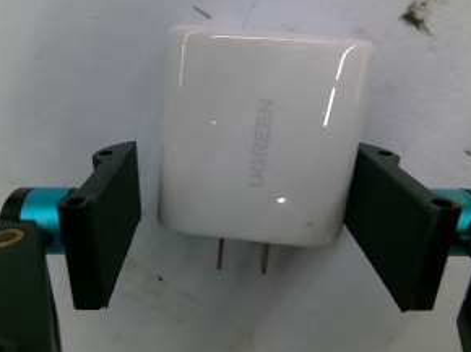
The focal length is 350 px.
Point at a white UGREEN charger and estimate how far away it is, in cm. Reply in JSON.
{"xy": [265, 101], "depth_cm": 8.0}
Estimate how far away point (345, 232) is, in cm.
11.1
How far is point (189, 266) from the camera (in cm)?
11.9
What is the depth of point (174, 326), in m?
0.125
